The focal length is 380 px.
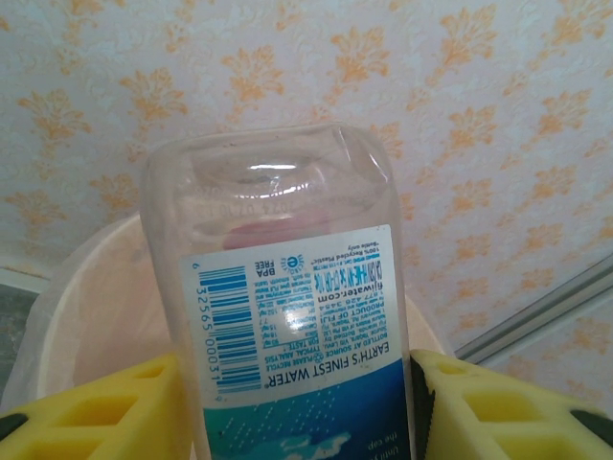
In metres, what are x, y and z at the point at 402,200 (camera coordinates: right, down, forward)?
(0.119, -0.035, 0.444)

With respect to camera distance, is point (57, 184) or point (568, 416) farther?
point (57, 184)

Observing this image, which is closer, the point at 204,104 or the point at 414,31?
the point at 414,31

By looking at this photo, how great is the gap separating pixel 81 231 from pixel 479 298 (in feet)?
1.859

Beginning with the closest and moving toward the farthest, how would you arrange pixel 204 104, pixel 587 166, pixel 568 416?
pixel 568 416 < pixel 204 104 < pixel 587 166

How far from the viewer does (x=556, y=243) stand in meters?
0.512

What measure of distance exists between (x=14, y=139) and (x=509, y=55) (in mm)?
465

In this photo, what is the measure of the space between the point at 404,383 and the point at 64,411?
6.6 cm

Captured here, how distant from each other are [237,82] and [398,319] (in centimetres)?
30.8

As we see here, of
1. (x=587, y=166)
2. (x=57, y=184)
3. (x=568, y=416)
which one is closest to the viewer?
(x=568, y=416)

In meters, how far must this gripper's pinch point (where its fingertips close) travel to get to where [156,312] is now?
0.277

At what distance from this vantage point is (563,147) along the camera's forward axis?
405mm

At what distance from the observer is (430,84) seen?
35.0 centimetres

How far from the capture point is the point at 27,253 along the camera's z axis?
452 mm

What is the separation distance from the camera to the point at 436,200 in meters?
0.448

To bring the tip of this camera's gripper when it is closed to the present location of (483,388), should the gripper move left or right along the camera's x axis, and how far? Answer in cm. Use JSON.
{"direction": "right", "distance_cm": 3.3}

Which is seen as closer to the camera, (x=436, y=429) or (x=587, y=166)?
(x=436, y=429)

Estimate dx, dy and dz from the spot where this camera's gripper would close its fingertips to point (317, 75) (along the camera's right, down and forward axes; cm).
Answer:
(1.3, -17.4, 24.3)

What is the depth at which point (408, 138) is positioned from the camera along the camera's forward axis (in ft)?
1.270

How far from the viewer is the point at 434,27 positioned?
0.315 meters

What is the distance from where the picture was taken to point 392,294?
79mm

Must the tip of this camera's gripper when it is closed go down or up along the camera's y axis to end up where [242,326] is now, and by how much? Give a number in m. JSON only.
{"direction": "up", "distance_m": 0.017}

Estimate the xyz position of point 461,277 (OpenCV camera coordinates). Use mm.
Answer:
(233, 68, 550)

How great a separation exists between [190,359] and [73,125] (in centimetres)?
36.1

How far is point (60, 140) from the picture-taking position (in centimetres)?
36.0

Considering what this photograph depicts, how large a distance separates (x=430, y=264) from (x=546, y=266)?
0.178 meters

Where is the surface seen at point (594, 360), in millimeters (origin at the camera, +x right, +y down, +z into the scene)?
(417, 185, 532)
